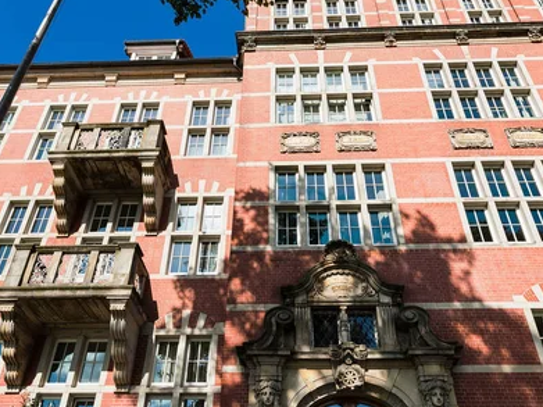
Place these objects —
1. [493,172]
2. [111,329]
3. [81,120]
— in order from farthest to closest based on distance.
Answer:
1. [81,120]
2. [493,172]
3. [111,329]

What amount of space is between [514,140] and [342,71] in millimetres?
6527

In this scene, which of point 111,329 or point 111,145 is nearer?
point 111,329

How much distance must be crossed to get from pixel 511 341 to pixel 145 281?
9.76 metres

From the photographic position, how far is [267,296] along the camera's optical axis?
1267 cm

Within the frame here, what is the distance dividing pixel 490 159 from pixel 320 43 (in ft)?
25.6

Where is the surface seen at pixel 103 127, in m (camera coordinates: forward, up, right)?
(15.55, 2.47, -5.40)

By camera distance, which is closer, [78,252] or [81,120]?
[78,252]

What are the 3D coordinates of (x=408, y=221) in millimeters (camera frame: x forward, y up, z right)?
(13689, -519, 4000)

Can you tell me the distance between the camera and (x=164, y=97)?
60.5 feet

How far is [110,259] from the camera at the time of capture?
12750mm

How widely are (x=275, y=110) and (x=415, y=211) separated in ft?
19.9

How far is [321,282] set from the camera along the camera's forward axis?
488 inches

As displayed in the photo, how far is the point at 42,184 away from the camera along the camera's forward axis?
16421 mm

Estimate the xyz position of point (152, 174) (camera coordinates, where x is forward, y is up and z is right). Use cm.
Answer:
(1468, 90, -362)

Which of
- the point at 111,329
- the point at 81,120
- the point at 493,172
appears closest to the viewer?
the point at 111,329

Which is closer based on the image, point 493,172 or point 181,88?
point 493,172

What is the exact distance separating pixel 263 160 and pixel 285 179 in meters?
0.99

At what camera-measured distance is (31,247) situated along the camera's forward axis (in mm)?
12869

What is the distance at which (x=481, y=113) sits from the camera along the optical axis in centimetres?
1583

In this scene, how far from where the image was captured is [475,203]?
45.6ft

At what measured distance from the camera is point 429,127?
51.0 ft

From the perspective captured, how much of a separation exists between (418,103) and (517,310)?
7.62 meters
